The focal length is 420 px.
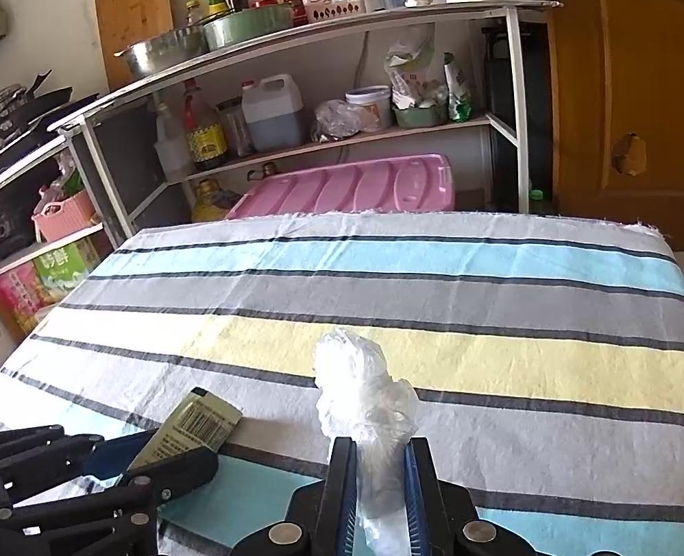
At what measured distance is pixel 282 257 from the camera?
1.151ft

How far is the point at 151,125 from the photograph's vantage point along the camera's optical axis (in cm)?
118.9

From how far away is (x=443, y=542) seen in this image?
2.70 inches

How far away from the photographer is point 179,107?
1135 mm

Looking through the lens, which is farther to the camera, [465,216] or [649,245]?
[465,216]

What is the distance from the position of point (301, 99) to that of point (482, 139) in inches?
21.54

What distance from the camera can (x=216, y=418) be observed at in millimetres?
201

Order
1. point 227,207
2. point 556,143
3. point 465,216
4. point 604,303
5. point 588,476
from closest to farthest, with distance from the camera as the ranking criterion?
1. point 588,476
2. point 604,303
3. point 465,216
4. point 556,143
5. point 227,207

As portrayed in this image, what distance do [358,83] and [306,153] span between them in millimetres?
272

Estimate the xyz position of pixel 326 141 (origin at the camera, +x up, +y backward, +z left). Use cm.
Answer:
(38.7, -115.4, 4.8)

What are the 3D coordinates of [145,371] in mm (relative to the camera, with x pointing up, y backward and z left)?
(-60, -266, 137)

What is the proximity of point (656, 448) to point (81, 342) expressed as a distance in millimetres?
417

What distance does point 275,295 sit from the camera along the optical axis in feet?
0.998

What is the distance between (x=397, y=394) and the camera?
0.399ft

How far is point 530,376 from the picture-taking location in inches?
7.51

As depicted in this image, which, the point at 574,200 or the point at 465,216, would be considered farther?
the point at 574,200

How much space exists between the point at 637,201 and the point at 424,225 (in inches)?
39.60

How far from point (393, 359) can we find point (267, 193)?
3.023ft

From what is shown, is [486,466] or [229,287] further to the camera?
[229,287]

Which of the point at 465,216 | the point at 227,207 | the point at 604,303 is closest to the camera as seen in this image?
the point at 604,303

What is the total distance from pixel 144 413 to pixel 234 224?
244 mm

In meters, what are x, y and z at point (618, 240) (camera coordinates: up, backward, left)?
(0.037, -0.274, -0.209)

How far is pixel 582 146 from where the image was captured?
0.929 meters
